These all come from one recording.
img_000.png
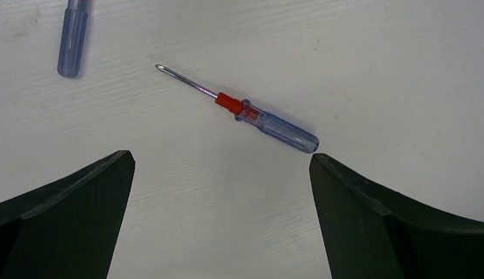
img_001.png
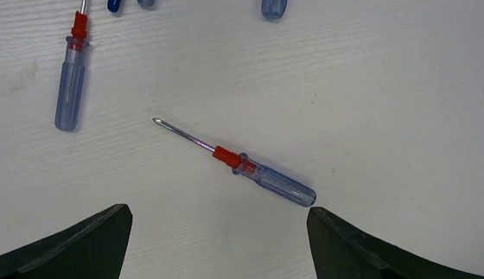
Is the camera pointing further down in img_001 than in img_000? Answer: no
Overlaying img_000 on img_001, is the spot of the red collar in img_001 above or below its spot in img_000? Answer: below
